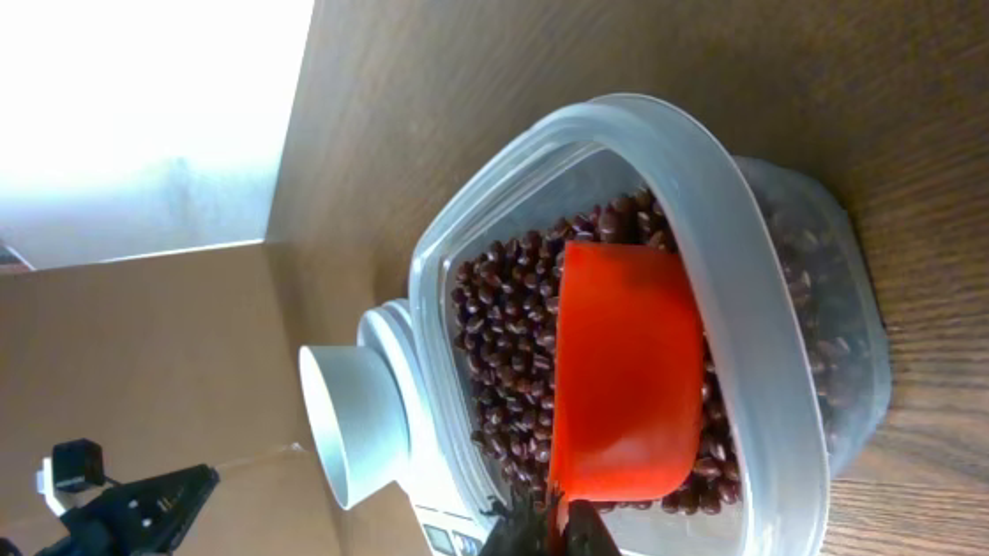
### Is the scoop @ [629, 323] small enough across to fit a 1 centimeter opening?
nope

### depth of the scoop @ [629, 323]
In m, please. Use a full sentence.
In this image, the depth of the scoop @ [629, 323] is roughly 0.110 meters.

